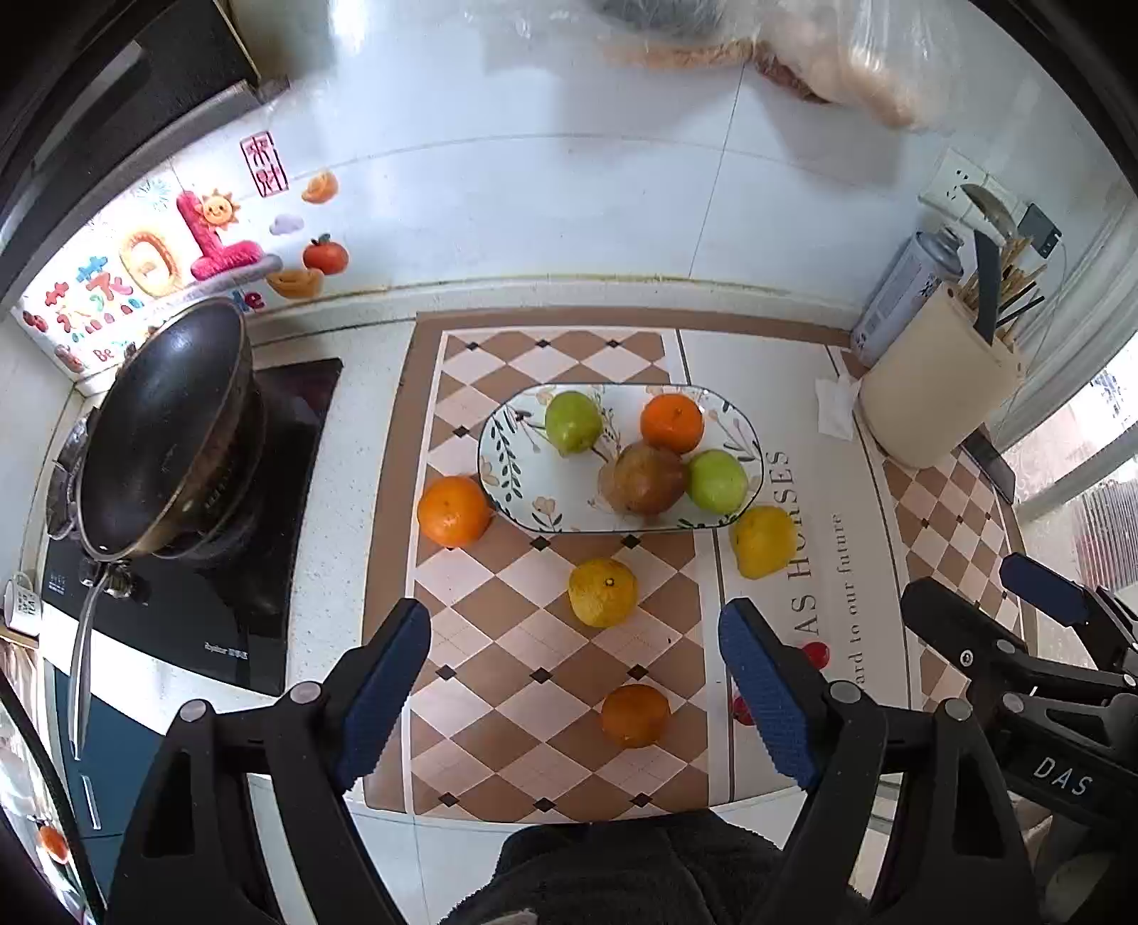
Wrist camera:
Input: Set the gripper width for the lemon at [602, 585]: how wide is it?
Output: Probably around 54 millimeters.
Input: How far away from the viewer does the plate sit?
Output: 410 millimeters, roughly.
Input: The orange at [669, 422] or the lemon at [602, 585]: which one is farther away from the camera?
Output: The farther one is the orange.
